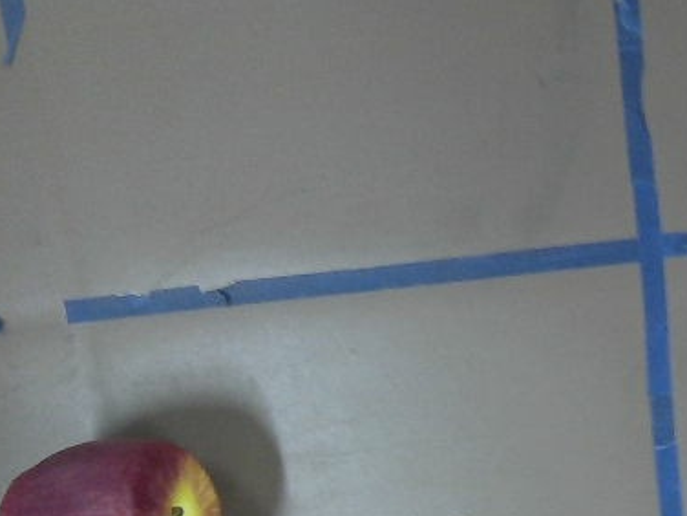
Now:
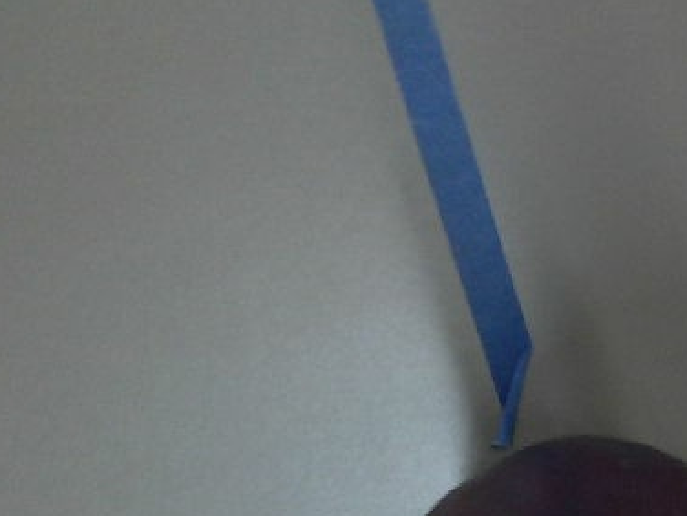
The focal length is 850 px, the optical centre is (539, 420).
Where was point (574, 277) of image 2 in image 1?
out of view
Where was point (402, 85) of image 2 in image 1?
out of view
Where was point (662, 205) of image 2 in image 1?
out of view
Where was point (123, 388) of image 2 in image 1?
out of view
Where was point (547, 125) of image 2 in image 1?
out of view
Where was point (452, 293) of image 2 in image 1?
out of view
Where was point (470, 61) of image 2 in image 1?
out of view
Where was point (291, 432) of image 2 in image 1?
out of view
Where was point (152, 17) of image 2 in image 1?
out of view
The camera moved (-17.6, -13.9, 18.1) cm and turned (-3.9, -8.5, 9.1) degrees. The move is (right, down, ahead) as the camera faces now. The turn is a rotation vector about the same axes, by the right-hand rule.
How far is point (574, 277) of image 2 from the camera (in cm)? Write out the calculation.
Same point in image 1: out of view, so can't triangulate
Depth by eye ≈ 16.6 cm
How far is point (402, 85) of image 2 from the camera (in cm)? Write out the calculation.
Same point in image 1: out of view, so can't triangulate
Depth by eye ≈ 16.0 cm
